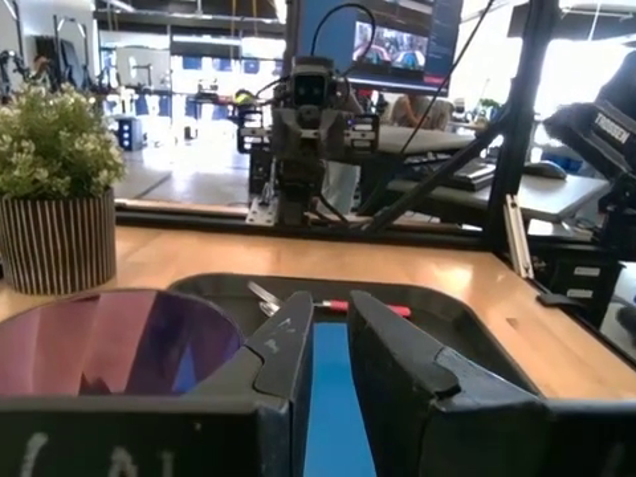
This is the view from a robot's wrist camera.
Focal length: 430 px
In this image, is the point at (x=150, y=184) over 1000 cm away from the camera?
Answer:
no
Would you say the point at (x=277, y=104) sits under 120 cm away from the camera?
Answer:
yes
does the point at (x=149, y=141) exceed 1100 cm in distance from the camera
Answer:
no
How far off is the point at (x=425, y=35) from whoever took this picture?
Answer:
around 130.6 cm
Please tell me the depth of the point at (x=337, y=270) as seen from the camera.
Answer:
around 64.2 cm
What's the depth to the point at (x=104, y=329)?
Answer:
around 18.0 cm
